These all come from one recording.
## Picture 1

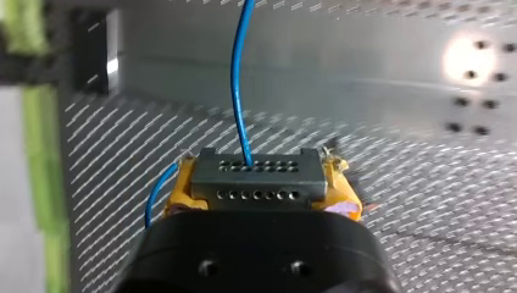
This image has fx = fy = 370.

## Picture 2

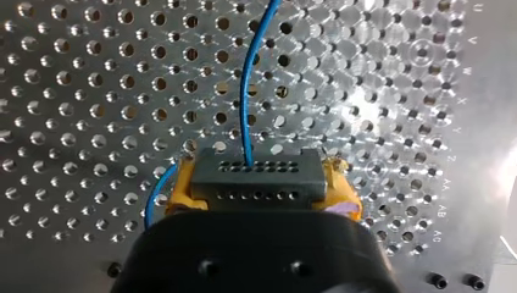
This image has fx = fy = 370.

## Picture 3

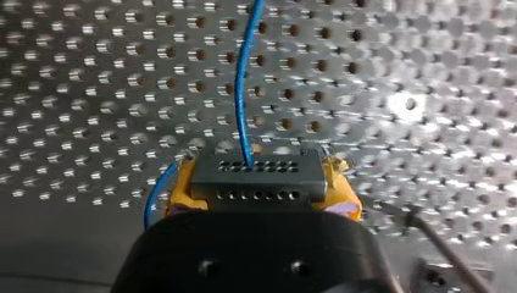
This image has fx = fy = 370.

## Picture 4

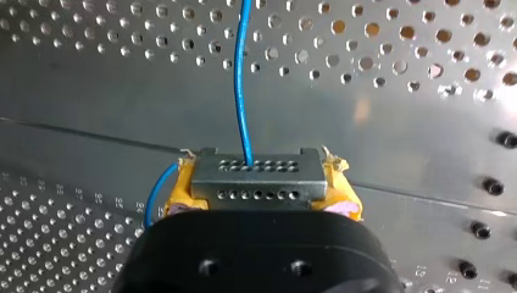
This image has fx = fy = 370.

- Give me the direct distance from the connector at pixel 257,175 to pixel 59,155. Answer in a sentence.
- That's roughly 0.260 metres.
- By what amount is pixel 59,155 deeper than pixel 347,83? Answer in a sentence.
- The gap is 0.082 metres.
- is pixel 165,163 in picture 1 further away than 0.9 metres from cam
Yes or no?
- No.
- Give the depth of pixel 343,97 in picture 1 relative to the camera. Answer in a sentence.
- That's 0.449 metres.
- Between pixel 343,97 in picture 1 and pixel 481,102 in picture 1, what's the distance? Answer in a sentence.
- That's roughly 0.156 metres.
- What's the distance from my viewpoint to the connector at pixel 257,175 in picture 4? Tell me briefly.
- 0.120 metres.
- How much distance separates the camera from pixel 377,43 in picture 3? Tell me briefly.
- Estimated at 0.233 metres.
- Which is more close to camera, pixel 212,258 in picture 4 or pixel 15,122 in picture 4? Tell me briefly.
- Closer: pixel 212,258 in picture 4
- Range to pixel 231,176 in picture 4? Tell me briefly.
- Depth: 0.120 metres.
